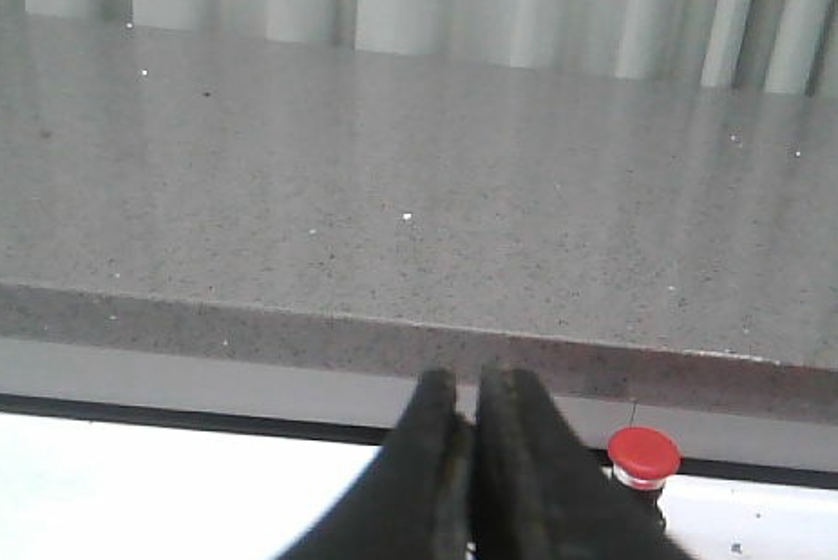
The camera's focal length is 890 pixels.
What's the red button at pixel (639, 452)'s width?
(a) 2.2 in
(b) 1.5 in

b

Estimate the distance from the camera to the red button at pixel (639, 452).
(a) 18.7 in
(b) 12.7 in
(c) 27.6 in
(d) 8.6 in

a

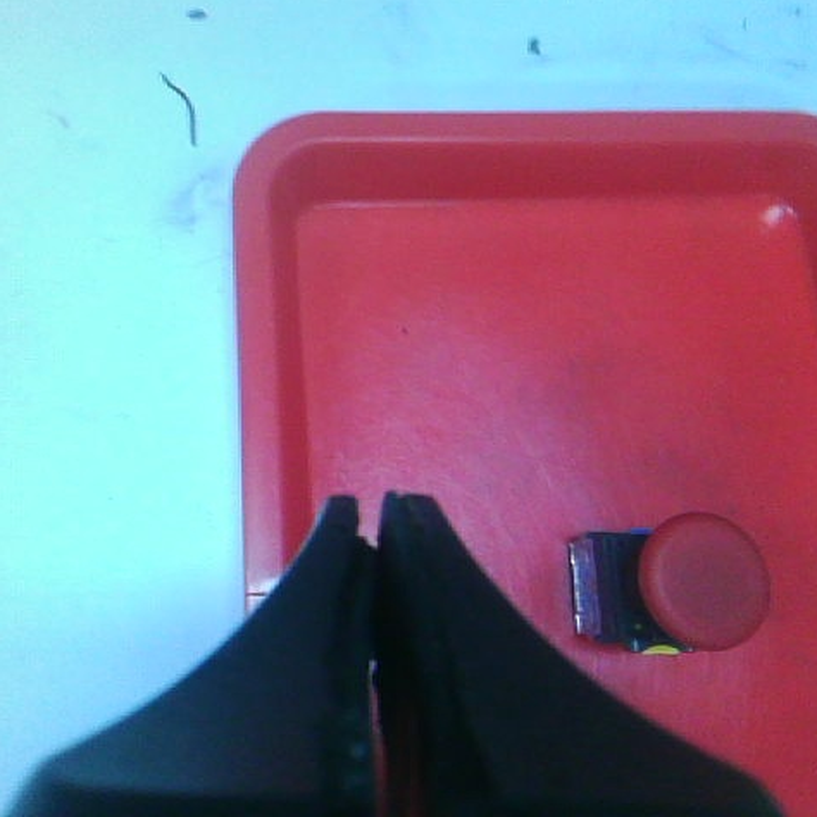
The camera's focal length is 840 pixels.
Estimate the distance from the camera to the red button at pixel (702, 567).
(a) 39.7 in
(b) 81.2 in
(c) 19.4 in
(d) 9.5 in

d

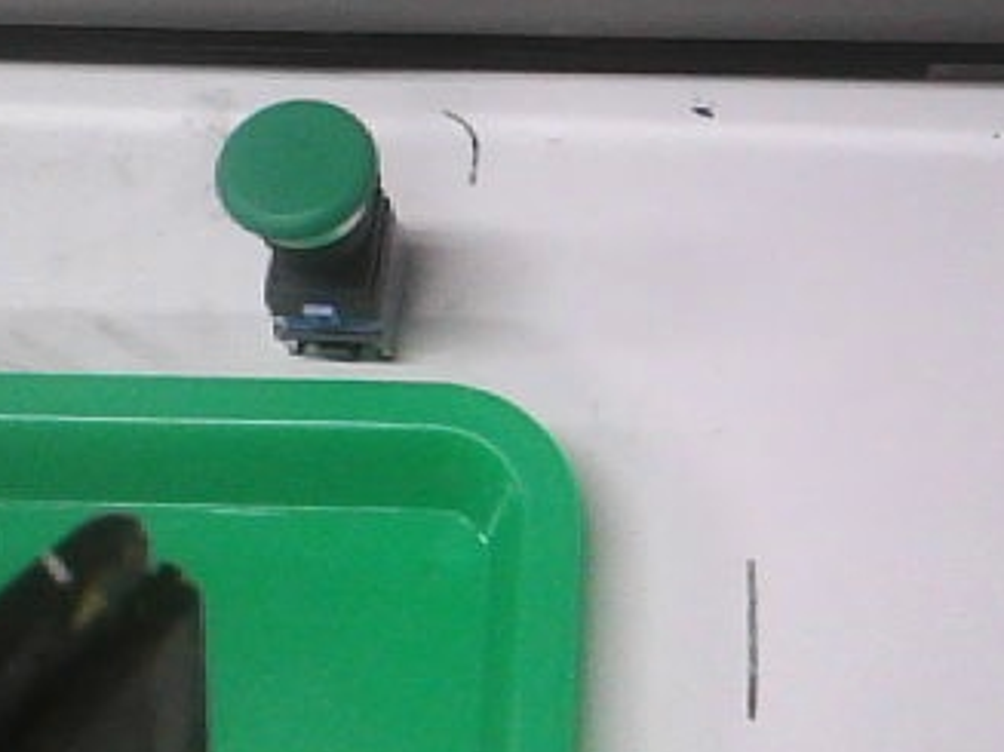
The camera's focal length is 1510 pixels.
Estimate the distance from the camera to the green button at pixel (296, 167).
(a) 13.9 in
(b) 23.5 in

a

